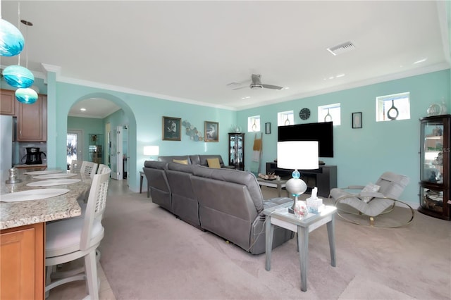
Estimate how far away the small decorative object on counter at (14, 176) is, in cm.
196.5
